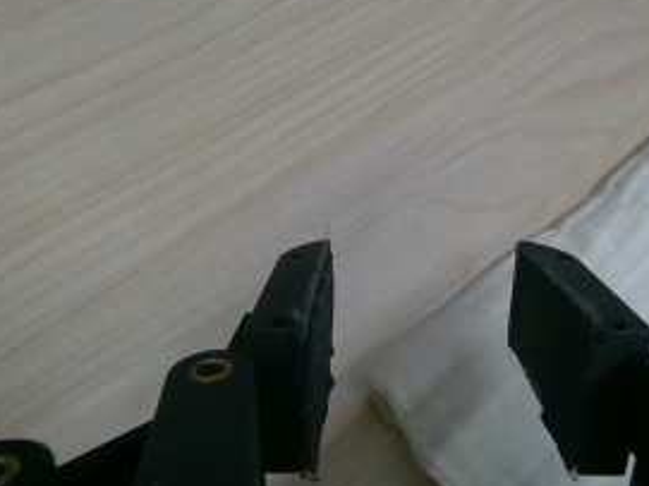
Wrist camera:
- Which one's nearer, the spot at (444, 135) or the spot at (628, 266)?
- the spot at (628, 266)
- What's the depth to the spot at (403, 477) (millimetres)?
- 118 mm
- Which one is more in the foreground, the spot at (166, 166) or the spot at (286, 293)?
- the spot at (286, 293)
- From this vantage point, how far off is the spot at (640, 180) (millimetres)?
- 150 mm
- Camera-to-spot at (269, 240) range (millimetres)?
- 150 mm
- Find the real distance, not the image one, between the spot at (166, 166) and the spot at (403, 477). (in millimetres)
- 112 mm
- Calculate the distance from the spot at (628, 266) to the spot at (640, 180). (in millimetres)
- 31 mm
